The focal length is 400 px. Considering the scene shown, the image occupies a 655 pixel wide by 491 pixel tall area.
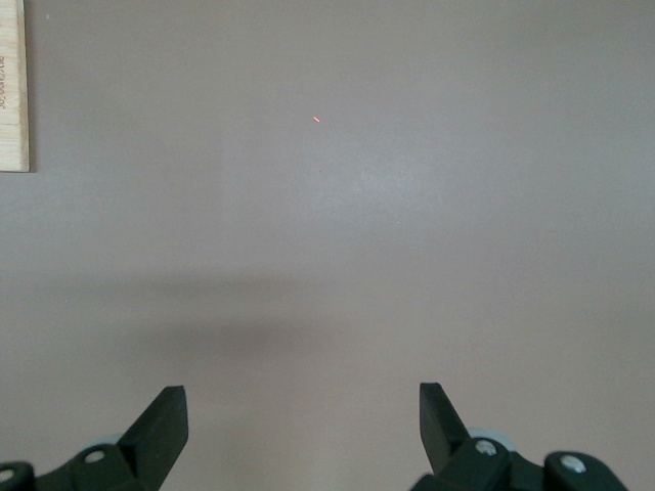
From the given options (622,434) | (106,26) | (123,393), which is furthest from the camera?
(622,434)

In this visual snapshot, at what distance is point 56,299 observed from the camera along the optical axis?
579 millimetres

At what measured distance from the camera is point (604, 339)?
62.6cm

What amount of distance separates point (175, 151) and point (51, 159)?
0.18 m

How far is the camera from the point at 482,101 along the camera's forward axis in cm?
58.7

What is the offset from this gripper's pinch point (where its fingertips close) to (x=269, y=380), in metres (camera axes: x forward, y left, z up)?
(0.442, 0.082, -0.144)

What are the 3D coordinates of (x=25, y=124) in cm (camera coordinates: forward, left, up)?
(54.8, 42.6, 17.2)

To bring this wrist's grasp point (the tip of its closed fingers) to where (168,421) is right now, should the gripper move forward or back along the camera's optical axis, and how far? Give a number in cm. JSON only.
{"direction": "back", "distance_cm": 3.1}

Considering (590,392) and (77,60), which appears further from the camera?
(590,392)

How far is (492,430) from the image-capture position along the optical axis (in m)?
0.63

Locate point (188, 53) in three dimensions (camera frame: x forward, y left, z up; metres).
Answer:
(0.561, 0.202, 0.276)

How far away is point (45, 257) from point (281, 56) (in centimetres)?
45.2

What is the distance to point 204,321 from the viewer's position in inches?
23.35

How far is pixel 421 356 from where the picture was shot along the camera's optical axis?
61.4 centimetres

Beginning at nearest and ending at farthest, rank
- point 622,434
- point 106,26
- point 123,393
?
point 106,26, point 123,393, point 622,434

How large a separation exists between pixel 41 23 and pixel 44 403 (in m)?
0.55

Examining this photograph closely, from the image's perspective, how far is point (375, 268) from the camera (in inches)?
23.60

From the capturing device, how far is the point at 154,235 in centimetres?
57.9

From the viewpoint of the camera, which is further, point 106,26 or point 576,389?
point 576,389

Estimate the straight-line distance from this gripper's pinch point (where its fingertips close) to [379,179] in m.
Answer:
0.46

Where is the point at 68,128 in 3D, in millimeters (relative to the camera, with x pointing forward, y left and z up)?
(561, 375, 170)

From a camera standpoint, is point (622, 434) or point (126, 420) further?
point (622, 434)

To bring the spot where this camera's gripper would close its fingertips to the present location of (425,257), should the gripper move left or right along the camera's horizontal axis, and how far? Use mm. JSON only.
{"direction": "right", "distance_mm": 155}

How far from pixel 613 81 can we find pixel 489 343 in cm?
44.0

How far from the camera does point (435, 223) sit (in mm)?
599

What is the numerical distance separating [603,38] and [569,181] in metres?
0.22

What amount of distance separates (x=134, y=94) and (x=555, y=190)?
25.20 inches
